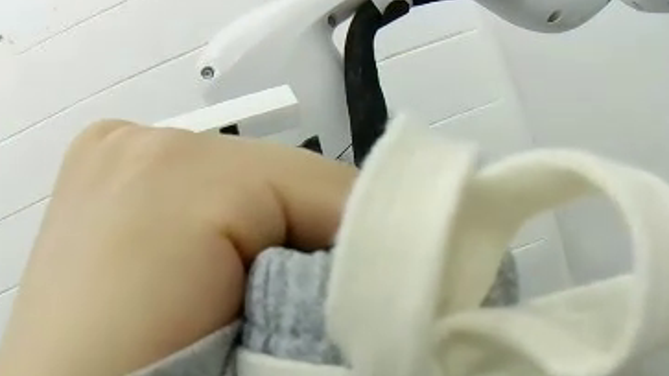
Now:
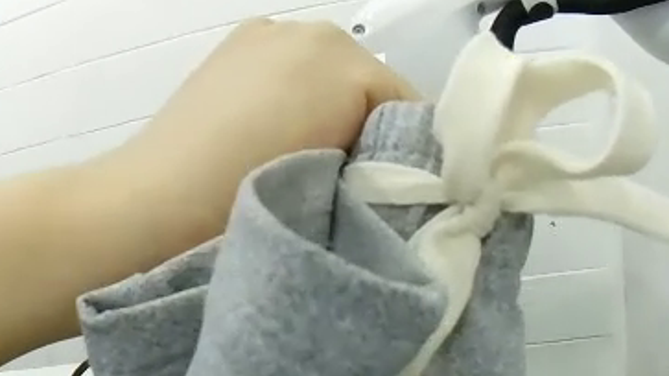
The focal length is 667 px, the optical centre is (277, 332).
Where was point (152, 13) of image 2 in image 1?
[42, 87]
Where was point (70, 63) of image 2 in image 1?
out of view
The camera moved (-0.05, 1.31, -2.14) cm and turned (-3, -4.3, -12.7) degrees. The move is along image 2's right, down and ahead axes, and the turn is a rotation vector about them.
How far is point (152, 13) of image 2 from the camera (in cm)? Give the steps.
In image 1: (42, 87)
Lens distortion: too large to triangulate
Depth ≈ 153.9 cm
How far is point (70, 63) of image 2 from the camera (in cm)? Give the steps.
In image 1: out of view, so can't triangulate
Depth ≈ 161.2 cm
